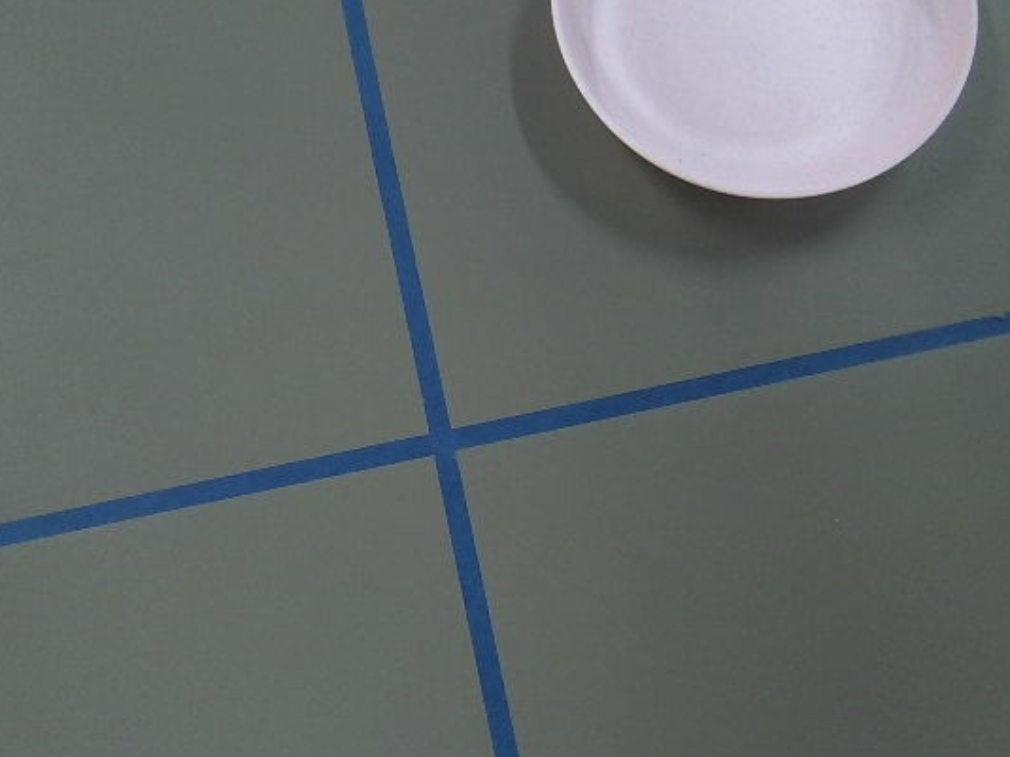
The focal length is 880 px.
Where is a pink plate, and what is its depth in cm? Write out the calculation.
Location: (769, 63)
Edge pixels: (567, 64), (971, 64)
Size in pixels = 971 − 567 = 404 px
True size ≈ 18.7 cm
Distance = focal length × true size ÷ size in pixels = 880 × 18.7 ÷ 404 = 40.7 cm
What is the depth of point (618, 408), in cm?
40.5
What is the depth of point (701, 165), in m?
0.409
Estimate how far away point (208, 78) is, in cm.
42.5
